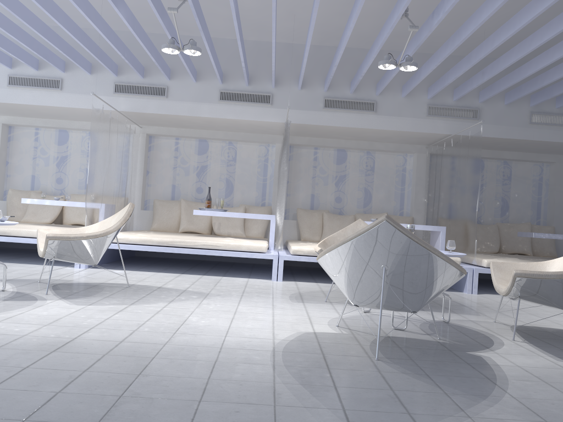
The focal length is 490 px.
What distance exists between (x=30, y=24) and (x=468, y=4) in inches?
176

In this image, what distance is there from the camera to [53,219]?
718 centimetres

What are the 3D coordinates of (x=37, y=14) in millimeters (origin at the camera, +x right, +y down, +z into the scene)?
(-3080, -2483, 6159)

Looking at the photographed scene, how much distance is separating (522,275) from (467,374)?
1048mm

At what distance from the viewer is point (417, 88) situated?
6579 millimetres

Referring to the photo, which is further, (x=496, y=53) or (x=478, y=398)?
(x=496, y=53)

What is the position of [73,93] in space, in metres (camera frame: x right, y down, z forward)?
(-2.76, -1.57, 6.49)

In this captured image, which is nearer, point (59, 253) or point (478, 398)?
point (478, 398)

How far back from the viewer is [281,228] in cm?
557

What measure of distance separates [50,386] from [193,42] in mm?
3611

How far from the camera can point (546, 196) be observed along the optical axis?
7.80m

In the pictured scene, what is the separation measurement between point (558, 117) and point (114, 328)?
20.8 ft

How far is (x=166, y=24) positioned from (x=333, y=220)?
12.5 ft

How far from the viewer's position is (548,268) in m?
3.77

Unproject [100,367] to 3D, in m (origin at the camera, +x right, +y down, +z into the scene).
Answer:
(-0.78, 0.68, 2.10)

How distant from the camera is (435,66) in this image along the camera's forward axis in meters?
5.26

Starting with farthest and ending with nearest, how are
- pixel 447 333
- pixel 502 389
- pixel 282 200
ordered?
pixel 282 200 → pixel 447 333 → pixel 502 389

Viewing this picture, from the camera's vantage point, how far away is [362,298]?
283 centimetres

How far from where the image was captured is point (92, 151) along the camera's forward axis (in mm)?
5521

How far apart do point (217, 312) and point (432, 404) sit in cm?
186

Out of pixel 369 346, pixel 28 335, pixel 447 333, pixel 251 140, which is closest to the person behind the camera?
pixel 28 335

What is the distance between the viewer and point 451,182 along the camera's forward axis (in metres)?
6.44

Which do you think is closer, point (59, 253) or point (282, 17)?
point (59, 253)
